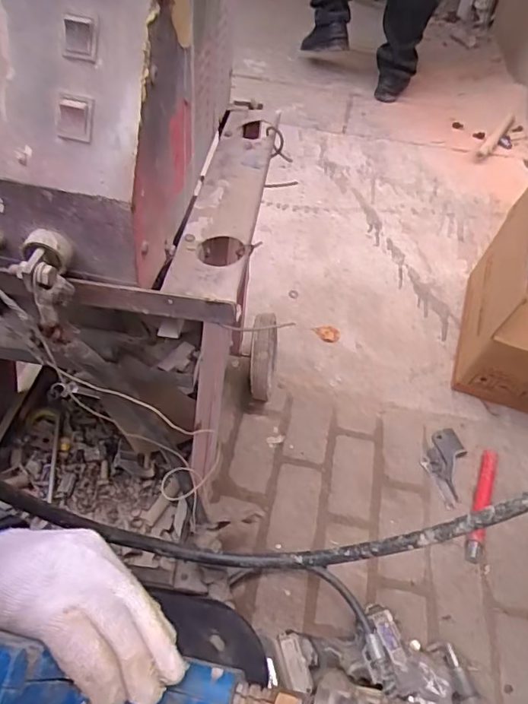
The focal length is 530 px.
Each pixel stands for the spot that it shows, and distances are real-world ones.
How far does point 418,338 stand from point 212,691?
1.070 meters

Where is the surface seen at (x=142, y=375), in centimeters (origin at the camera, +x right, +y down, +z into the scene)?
(-15.9, 3.1, 68.9)

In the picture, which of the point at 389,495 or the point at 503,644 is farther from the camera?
the point at 389,495

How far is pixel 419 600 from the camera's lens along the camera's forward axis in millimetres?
904

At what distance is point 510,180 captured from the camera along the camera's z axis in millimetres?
1535

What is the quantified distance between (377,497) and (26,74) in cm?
87.2

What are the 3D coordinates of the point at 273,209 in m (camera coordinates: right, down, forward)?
(0.027, -0.403, 1.490)

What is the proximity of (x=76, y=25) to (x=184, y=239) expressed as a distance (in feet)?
0.731

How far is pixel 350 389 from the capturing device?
1204 mm

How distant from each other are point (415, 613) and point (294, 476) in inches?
12.45

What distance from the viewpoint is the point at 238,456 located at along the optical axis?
106.7 cm

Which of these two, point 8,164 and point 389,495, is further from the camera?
point 389,495

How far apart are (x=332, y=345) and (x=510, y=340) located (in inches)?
15.74

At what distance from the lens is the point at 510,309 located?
1.010 m

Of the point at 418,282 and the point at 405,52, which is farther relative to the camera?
the point at 405,52

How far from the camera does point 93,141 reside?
404mm

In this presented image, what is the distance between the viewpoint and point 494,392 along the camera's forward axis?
3.806 ft

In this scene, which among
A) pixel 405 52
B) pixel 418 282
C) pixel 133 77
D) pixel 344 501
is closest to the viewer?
pixel 133 77

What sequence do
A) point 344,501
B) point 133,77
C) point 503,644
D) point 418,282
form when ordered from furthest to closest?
point 418,282
point 344,501
point 503,644
point 133,77

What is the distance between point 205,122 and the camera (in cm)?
66.1

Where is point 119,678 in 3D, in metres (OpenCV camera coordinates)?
(-0.082, 0.186, 0.300)

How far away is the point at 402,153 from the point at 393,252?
0.426 metres

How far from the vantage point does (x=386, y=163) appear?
1.612 metres
